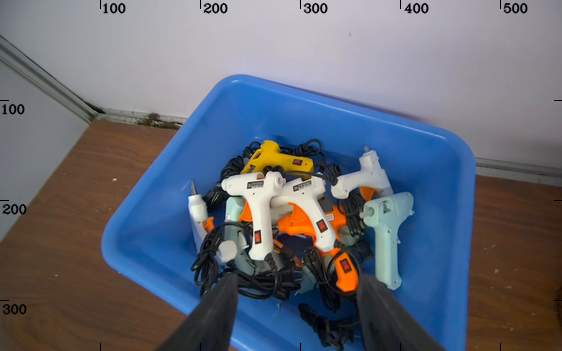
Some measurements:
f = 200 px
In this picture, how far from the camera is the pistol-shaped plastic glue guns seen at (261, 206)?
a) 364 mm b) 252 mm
b
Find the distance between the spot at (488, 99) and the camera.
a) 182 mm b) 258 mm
b
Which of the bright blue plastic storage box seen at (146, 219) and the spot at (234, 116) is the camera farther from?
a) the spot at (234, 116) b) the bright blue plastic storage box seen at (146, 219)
a
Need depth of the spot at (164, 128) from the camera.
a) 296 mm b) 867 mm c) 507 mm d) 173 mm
c
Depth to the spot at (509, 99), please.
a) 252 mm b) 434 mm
a
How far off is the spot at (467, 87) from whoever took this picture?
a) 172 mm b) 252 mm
b
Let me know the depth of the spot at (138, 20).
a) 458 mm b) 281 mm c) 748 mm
b
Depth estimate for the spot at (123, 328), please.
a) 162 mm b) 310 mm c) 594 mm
b
